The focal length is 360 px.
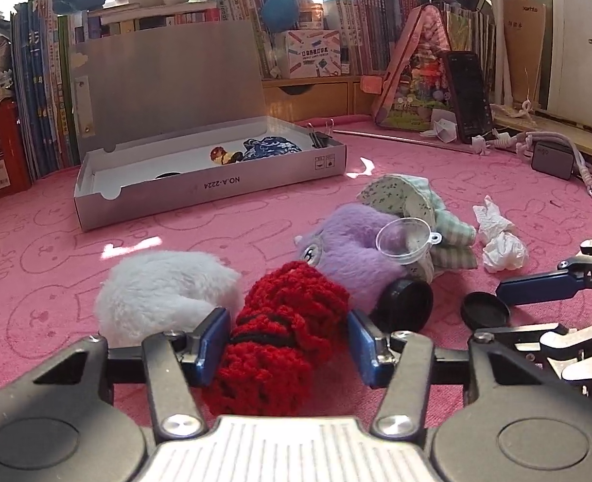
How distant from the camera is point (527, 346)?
0.475 feet

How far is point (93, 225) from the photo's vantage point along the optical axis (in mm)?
307

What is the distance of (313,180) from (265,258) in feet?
0.540

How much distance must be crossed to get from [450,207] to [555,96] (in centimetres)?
65.2

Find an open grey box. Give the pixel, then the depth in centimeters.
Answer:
(213, 169), 34.2 centimeters

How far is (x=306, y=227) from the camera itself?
30.7cm

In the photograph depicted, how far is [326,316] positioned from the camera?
0.439 feet

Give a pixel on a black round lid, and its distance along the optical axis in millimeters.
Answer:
(405, 304), 184 millimeters

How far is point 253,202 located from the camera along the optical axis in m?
0.353

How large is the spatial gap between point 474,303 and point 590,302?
4.16 inches

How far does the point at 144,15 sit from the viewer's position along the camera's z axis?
1.558 feet

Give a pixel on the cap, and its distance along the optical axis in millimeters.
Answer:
(485,308), 204 millimeters

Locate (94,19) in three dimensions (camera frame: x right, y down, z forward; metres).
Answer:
(-0.325, -0.355, 0.438)

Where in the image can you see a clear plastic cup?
(405, 240)

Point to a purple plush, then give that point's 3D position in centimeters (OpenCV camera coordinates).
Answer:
(354, 242), at (3.3, 0.1, 20.7)

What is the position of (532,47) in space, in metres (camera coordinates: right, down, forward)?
(0.587, -0.471, 0.661)

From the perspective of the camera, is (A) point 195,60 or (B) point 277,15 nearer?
(A) point 195,60

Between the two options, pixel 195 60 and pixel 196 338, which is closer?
pixel 196 338

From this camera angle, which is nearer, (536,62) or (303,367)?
(303,367)

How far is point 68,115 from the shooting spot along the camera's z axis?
18.35 inches

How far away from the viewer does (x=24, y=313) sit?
0.202 m

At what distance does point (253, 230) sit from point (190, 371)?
0.705ft
